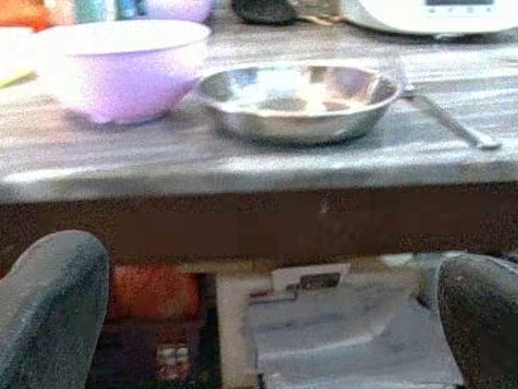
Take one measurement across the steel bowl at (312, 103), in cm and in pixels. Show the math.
True span ≈ 13.1 cm
Edges: (205, 103), (391, 103)
Span in pixels = 391 - 205 = 186 px
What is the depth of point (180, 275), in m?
0.984
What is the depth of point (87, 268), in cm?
8.8
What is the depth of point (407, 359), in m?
0.828
